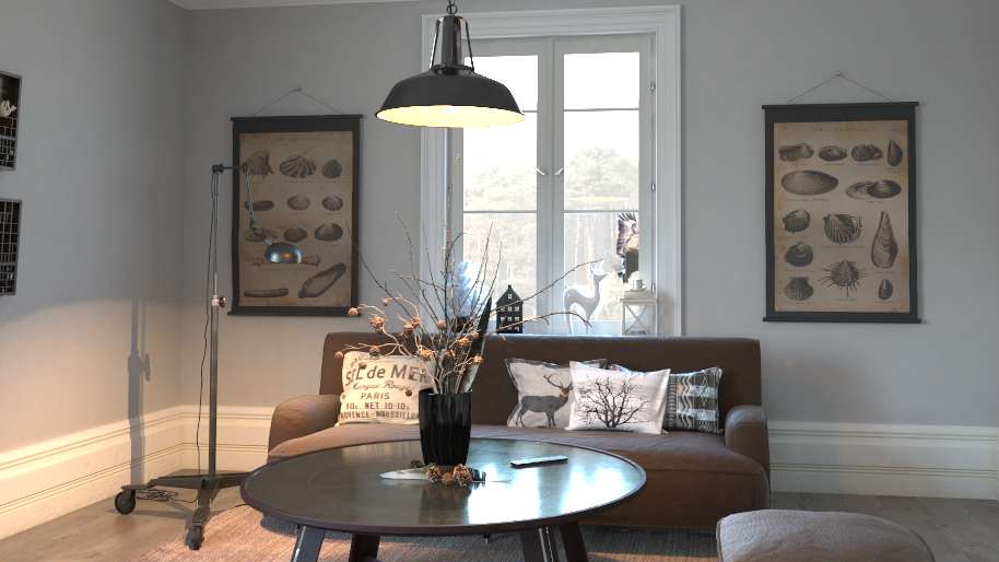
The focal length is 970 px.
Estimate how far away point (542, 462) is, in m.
3.360
